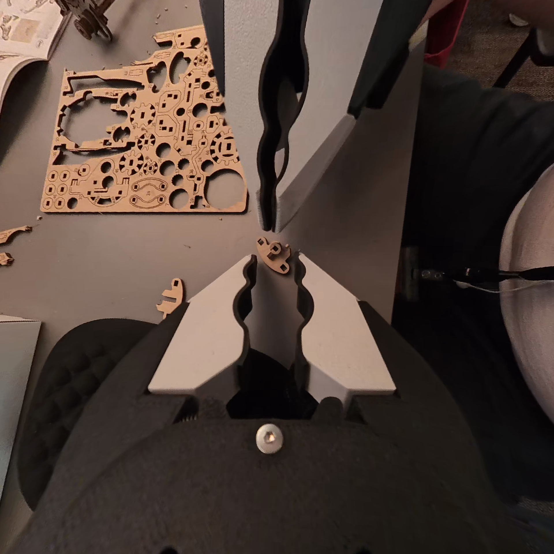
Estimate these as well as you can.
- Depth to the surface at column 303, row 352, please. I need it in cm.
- 7.4 cm
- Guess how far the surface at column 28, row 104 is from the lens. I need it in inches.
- 8.6 in
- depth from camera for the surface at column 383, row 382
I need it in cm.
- 6.5 cm
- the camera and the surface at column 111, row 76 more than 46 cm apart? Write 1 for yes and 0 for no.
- 0
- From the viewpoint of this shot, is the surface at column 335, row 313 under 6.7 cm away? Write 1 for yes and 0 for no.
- 0
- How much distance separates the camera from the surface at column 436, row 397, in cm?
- 6.1 cm
